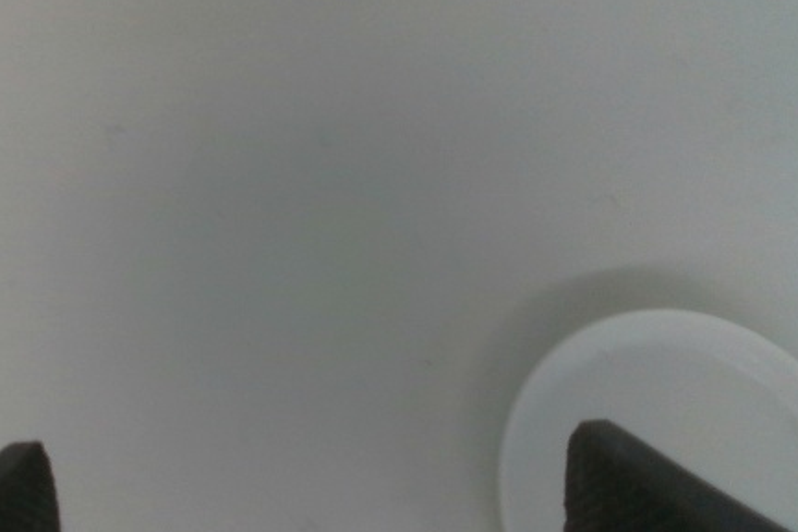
Left or right of the gripper: the bowl at (662, 390)?
Answer: Right
Would the bowl at (662, 390) remain out ahead of the end effector after it moves 10 cm forward? (yes/no)
Answer: Yes
